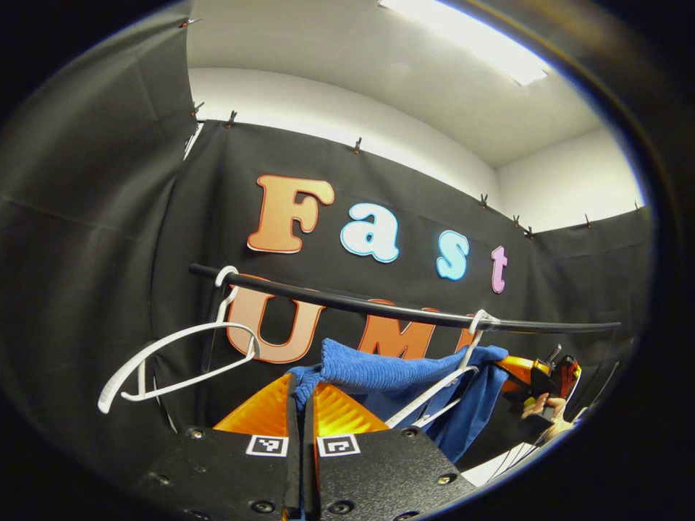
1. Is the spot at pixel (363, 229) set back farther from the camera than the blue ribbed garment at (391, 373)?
yes
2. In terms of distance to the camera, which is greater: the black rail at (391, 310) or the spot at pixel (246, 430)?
the black rail at (391, 310)
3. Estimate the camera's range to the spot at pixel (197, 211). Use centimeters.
67.0 cm
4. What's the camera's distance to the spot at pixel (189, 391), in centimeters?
60.6 cm
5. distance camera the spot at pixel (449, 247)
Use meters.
0.980 m
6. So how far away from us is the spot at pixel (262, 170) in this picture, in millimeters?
764 mm
